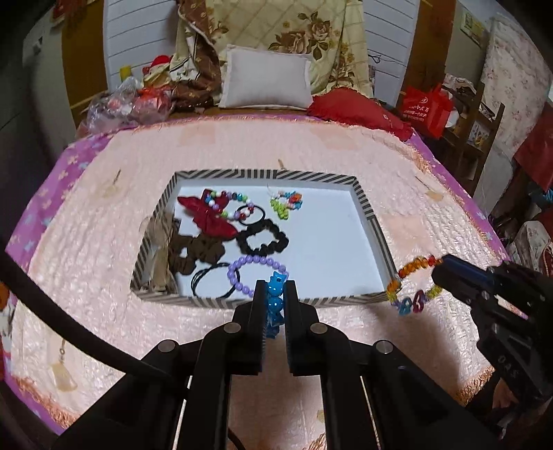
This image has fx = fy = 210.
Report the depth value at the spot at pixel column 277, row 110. about 78.4 cm
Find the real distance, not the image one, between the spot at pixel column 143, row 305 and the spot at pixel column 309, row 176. about 32.8 cm
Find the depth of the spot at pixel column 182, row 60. about 65.8 cm
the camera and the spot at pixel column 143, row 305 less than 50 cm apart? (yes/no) yes
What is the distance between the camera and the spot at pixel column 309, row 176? about 36.2 cm
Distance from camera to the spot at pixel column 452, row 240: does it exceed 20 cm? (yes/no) yes
